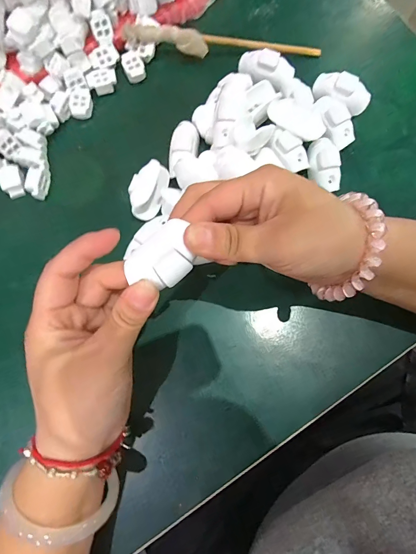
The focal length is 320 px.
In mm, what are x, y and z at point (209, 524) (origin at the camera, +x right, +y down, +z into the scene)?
(1, 289, 377)

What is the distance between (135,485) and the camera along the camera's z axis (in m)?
0.245

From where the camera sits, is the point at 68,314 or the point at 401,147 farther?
the point at 401,147

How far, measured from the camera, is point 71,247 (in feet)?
0.576

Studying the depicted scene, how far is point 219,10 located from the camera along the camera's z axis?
0.340m

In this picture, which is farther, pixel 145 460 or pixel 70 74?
pixel 70 74

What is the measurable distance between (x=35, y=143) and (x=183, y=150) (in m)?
0.135

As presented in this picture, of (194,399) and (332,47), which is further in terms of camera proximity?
(332,47)

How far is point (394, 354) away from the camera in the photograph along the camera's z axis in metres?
0.274

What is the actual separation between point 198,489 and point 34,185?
0.281m

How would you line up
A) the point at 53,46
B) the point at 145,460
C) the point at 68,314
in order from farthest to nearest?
the point at 53,46 > the point at 145,460 > the point at 68,314

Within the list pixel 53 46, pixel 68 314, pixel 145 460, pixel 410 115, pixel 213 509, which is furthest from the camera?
pixel 213 509

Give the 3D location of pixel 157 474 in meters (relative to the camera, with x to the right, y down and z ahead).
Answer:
(-0.039, 0.150, 0.246)

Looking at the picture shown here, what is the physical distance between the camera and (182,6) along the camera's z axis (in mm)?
325

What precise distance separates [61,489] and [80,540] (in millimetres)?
36

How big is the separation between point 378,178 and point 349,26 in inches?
6.83

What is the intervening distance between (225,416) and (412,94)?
1.189ft

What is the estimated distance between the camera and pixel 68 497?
0.188 meters

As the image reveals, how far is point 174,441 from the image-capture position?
0.252 metres

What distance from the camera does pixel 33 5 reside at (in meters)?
0.277

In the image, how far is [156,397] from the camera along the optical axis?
0.258 metres

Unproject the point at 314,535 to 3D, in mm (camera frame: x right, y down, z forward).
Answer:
(71, 172, 214)

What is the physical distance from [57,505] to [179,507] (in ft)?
0.309
